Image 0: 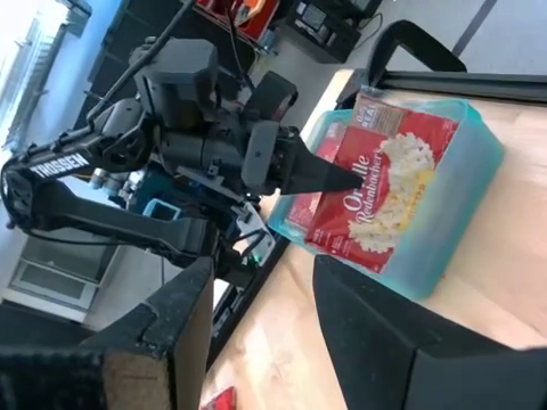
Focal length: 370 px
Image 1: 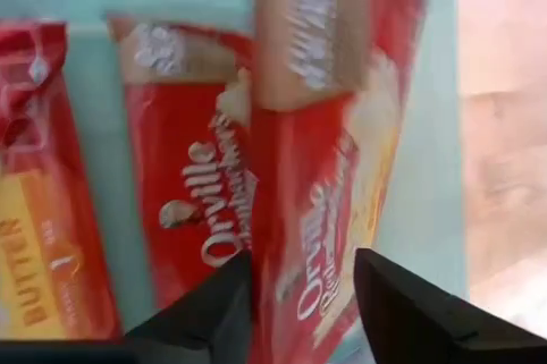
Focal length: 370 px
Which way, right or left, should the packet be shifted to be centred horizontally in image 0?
Left.
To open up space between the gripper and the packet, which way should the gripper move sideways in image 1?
Right.
